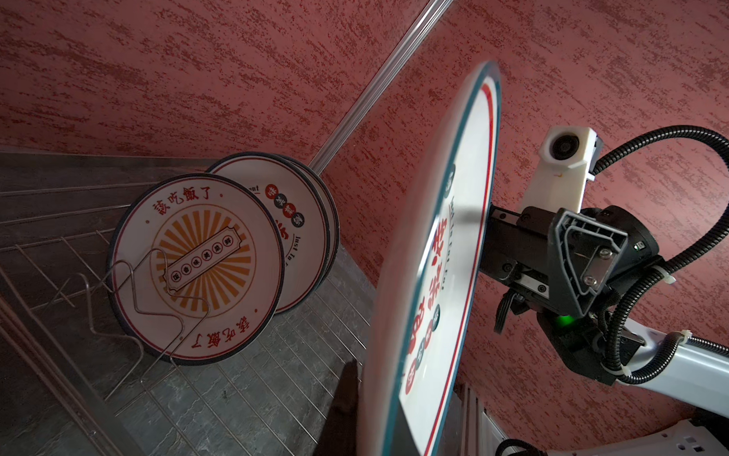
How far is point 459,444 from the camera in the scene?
540mm

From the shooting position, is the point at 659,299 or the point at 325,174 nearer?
the point at 659,299

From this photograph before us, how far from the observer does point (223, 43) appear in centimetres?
40.5

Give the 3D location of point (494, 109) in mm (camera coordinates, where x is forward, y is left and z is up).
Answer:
(138, -68, 58)

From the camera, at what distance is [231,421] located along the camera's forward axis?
0.291 meters

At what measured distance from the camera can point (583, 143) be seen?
0.216 metres

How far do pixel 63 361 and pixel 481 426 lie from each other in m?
0.760

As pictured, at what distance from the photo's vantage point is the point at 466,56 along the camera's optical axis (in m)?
0.672

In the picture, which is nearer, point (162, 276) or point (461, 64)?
point (162, 276)

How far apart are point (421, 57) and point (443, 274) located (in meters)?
0.725

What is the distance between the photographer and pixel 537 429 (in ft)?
2.173

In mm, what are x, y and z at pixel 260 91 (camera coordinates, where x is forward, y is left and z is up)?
(514, 205, 251)

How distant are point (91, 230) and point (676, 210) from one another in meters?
0.993

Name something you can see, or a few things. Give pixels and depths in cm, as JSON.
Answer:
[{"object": "sunburst plate", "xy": [196, 267], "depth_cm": 27.8}]

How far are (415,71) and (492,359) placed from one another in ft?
2.466

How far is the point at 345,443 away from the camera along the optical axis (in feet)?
0.202

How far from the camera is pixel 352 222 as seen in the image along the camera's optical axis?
32.59 inches

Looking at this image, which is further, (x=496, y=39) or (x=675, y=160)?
(x=496, y=39)
